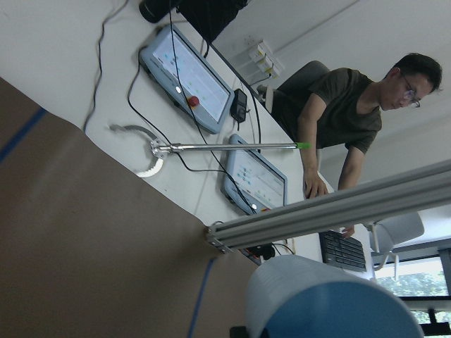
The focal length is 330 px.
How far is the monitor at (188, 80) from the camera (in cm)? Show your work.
Real size ~ 28.4 cm
Endpoints: (153, 40), (223, 119)
Apparent size = sqrt((223 - 153)**2 + (119 - 40)**2) = 106 px
Depth = focal length * real size / apparent size = 330 * 28.4 / 106 = 88.4 cm
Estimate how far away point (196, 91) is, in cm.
90.8
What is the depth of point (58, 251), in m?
0.429
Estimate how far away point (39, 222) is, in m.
0.421
